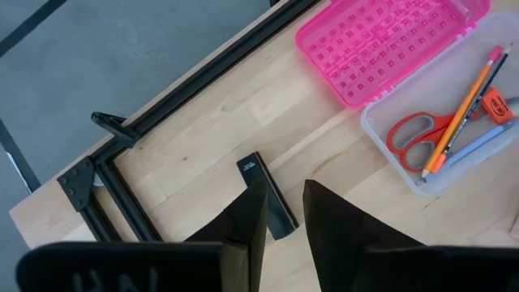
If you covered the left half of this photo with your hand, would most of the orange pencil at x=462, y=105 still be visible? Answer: yes
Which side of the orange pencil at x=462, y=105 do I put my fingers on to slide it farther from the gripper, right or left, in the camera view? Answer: left
